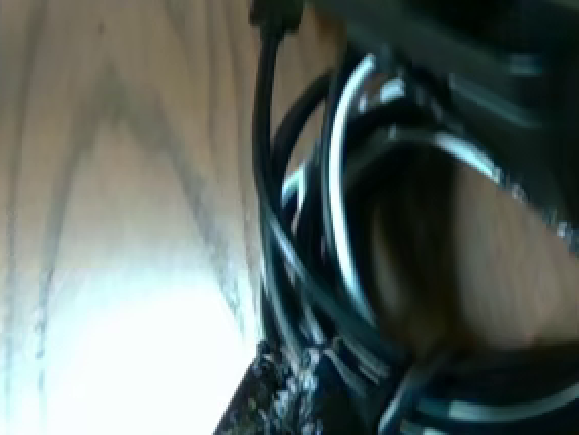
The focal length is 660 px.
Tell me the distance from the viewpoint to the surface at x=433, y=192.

18.4 centimeters

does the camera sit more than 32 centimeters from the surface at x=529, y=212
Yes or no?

no

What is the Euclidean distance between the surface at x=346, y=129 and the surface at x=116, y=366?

10.8 centimeters

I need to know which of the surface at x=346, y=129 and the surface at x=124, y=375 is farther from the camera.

the surface at x=124, y=375

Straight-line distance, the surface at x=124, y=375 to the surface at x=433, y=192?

10.9 centimeters

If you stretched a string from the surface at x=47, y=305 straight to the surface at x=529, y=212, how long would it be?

15.4 centimeters

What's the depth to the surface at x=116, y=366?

20.8 centimeters

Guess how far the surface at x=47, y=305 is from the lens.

22.1 centimeters

